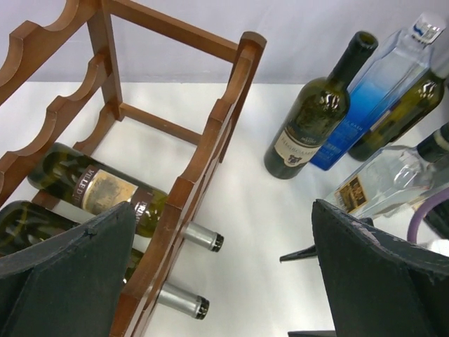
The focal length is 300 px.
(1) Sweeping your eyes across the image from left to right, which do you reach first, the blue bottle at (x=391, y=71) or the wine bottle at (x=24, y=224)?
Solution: the wine bottle
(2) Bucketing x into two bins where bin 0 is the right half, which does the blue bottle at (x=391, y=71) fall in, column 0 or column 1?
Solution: column 0
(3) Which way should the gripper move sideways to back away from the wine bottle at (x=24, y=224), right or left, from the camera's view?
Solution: right
